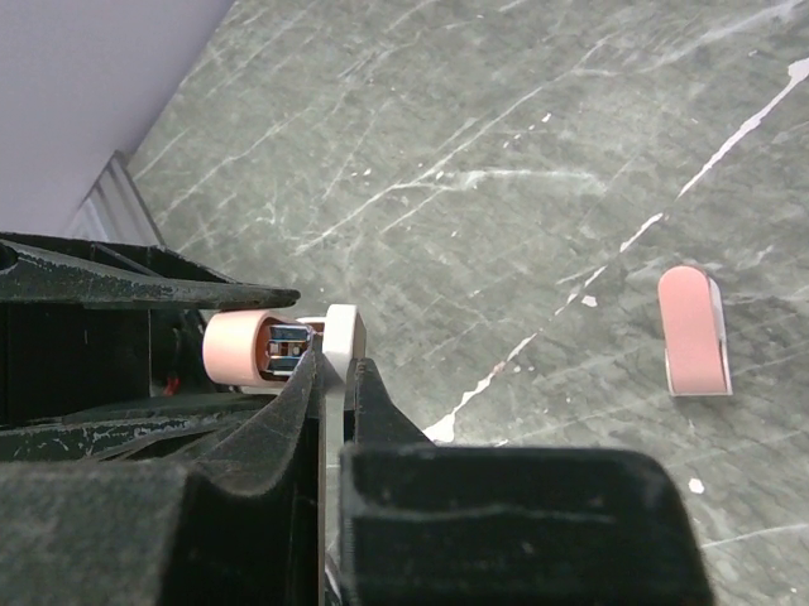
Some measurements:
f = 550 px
Say the depth of the rounded salmon-pink plastic stapler at 688,291.
=> approx. 10.2 in
How long is it, the rounded salmon-pink plastic stapler at 688,291?
=> approx. 2.5 in
